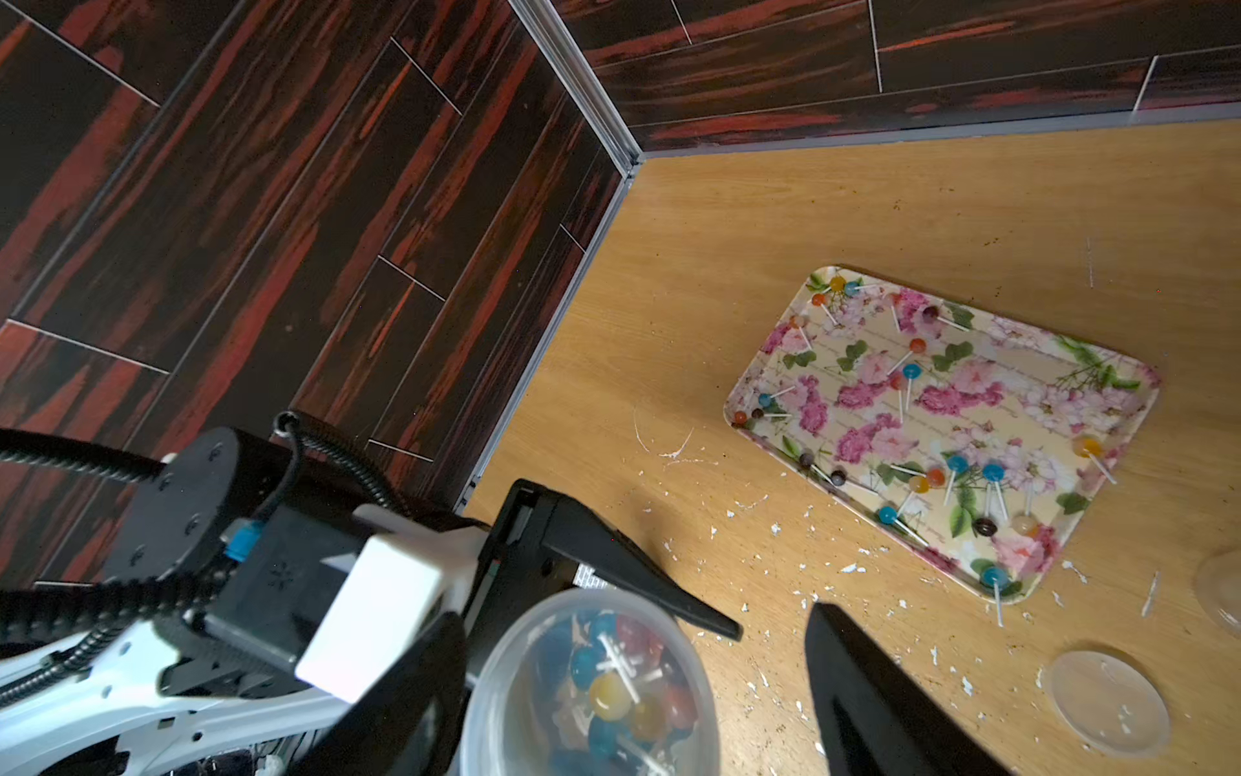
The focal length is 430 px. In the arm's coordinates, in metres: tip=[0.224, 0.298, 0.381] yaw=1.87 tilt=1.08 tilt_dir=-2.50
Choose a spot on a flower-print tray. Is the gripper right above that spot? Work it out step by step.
Flower-print tray: pixel (1015, 392)
Spot straight below the gripper: (653, 633)
Gap right in the picture ≈ 0.166 m
Gap up in the picture ≈ 0.182 m
Picture right, in the arm's axes = (cos(yaw), sin(yaw)) = (cos(1.87), sin(1.87)) = (-0.295, 0.956)
Picture up, in the arm's axes = (-sin(yaw), cos(yaw)) = (-0.956, -0.295)
Move = gap right × picture right + gap up × picture up = 0.166 × (-0.295, 0.956) + 0.182 × (-0.956, -0.295) = (-0.223, 0.105) m
New position = tip + move = (0.224, 0.298) + (-0.223, 0.105) = (0.001, 0.403) m
Distance to move = √((-0.223)² + 0.105²) = 0.246 m
Lined up (within 0.02 m)? 0.246 ≥ 0.02, so no
